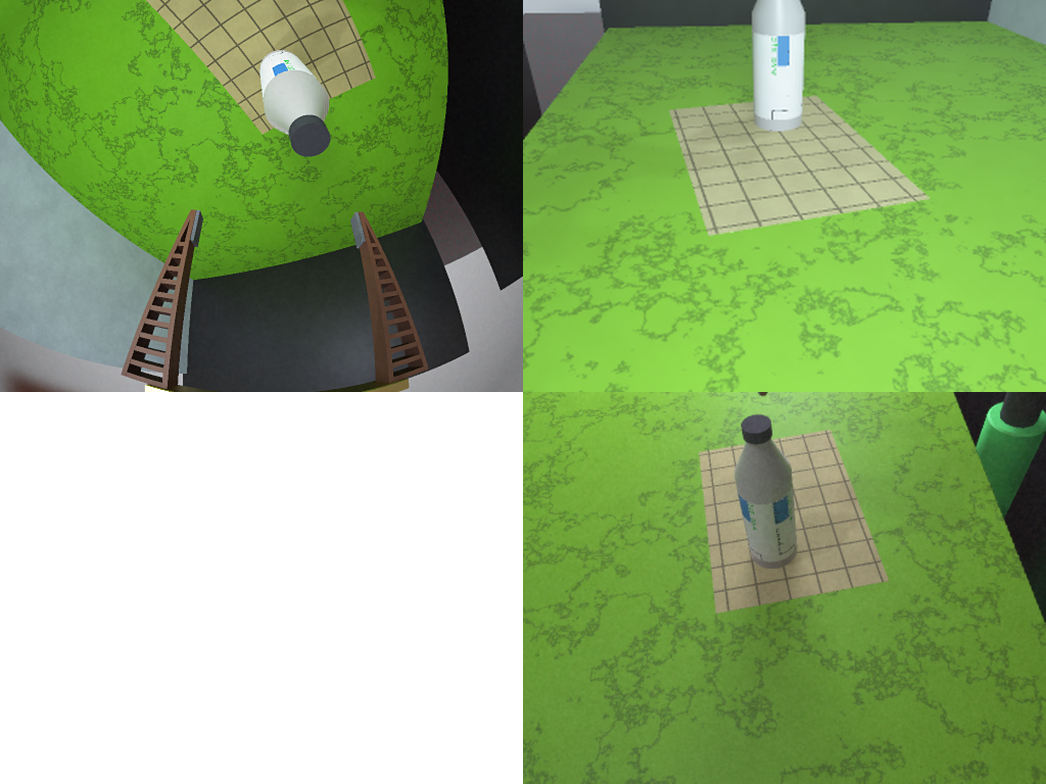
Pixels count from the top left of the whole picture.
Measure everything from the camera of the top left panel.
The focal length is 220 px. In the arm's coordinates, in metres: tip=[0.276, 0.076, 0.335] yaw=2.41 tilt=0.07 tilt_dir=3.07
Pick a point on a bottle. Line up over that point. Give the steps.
Bottle: pixel (295, 102)
Where the gripper would land: (262, 84)
Gap right in the image ~ 0.019 m
Gap up in the image ~ 0.040 m (measured parallel to the ground, though from here the point appears below the landing spot)
Image right, in the arm's axes = (cos(yaw), sin(yaw)) = (cos(2.41), sin(2.41)) = (-0.744, 0.668)
Image up, in the arm's axes = (-sin(yaw), cos(yaw)) = (-0.668, -0.744)
Move = gap right * image right + gap up * image up = 0.019 * (-0.744, 0.668) + 0.040 * (-0.668, -0.744) = (-0.041, -0.017) m
Goal = tip + move = (0.276, 0.076) + (-0.041, -0.017) = (0.235, 0.059) m
Distance to move = sqrt((-0.041)**2 + (-0.017)**2) = 0.044 m
Already lined up (within 0.02 m)? 0.044 >= 0.02, so no
